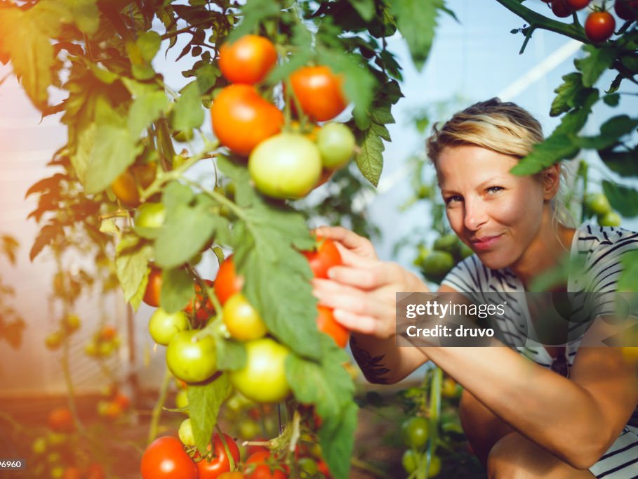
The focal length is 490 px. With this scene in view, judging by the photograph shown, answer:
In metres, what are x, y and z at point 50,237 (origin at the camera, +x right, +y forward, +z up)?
(-0.50, 0.91, 0.00)

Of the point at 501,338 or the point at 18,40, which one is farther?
the point at 501,338

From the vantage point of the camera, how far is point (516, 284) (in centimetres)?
122

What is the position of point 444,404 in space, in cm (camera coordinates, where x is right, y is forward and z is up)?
(43, 168, -57)

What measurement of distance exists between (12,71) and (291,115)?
28 cm

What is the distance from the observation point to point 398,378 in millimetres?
1012

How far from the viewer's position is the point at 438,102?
8.23ft

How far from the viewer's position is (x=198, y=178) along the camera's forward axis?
1.69 ft

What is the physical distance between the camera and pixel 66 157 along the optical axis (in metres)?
0.99

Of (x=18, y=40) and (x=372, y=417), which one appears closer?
(x=18, y=40)

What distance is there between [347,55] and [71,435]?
1.57m

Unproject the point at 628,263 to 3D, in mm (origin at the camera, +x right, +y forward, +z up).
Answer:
(256, 403, -19)

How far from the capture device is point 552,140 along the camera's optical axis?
0.53m

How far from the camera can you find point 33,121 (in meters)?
2.75

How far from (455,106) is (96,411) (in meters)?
2.37

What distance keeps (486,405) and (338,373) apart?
320mm

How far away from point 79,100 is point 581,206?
58.2 inches

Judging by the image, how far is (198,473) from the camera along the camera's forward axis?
0.68 metres

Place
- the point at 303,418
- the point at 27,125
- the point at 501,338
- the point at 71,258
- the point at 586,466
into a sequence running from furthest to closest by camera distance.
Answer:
the point at 27,125 → the point at 71,258 → the point at 501,338 → the point at 586,466 → the point at 303,418

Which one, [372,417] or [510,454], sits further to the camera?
[372,417]

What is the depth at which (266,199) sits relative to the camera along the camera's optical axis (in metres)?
0.49

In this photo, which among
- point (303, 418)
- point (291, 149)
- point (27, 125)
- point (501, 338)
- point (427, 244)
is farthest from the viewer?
point (27, 125)

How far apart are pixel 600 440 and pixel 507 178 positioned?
0.49m
